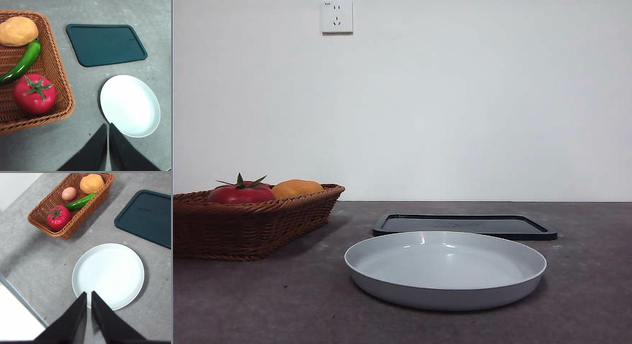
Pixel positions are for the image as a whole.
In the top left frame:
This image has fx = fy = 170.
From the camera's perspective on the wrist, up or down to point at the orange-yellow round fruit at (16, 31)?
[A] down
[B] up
B
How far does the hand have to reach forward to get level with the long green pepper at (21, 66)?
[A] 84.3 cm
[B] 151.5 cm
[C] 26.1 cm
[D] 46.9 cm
C
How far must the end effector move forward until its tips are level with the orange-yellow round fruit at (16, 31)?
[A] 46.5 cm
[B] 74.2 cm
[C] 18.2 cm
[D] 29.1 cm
D
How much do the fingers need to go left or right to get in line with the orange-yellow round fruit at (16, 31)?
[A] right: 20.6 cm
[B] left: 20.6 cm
B
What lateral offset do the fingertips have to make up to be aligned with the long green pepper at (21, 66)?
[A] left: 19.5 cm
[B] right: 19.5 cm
A
